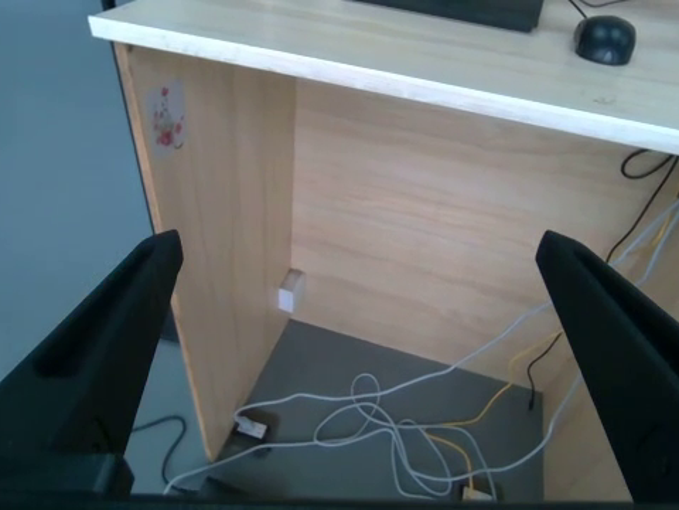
Prompt: Estimate the camera's range to the spot at (304, 441). Tell me briefly.
Response: The camera depth at the spot at (304, 441) is 115.1 centimetres.

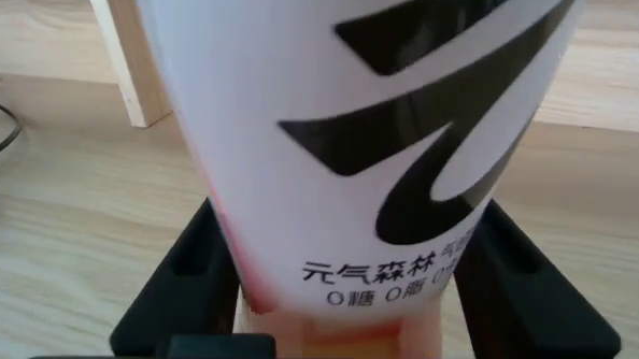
Prompt: Estimate the camera's range to the bottle at (373, 151). Tell me briefly.
Response: The camera depth at the bottle at (373, 151) is 5.2 centimetres.

